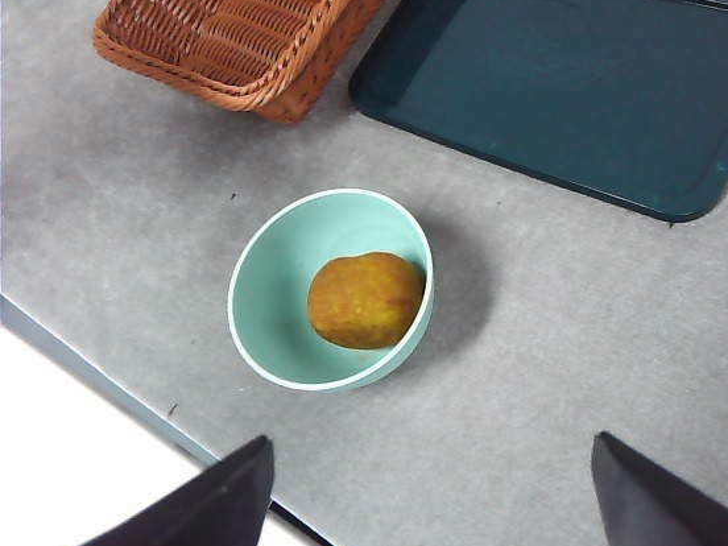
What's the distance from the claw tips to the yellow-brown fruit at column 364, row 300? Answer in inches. Around 8.4 in
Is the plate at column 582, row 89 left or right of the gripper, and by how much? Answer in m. Right: 0.097 m
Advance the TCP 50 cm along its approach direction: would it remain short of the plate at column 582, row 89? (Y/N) N
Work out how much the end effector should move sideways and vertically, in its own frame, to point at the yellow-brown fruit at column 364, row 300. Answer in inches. Left: 1.5 in / down: 1.6 in
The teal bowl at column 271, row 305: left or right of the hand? Left
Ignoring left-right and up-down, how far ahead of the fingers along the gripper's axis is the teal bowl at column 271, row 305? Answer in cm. Around 23.2 cm
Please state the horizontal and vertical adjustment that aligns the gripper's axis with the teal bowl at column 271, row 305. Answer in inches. Left: 3.9 in / down: 2.2 in
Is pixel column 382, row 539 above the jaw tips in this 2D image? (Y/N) N
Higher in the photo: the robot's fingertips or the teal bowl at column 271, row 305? The teal bowl at column 271, row 305
